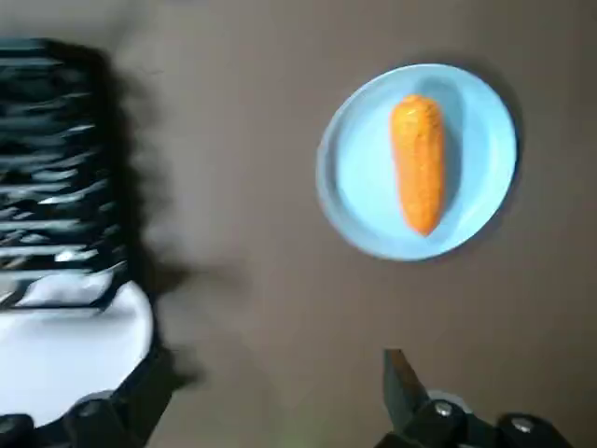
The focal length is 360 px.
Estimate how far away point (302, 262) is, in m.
0.40
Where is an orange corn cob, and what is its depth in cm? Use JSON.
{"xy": [415, 121], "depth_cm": 30.3}
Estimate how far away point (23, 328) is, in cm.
36.1
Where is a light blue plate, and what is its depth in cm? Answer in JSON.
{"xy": [357, 189], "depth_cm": 36.4}
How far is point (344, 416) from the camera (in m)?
0.47
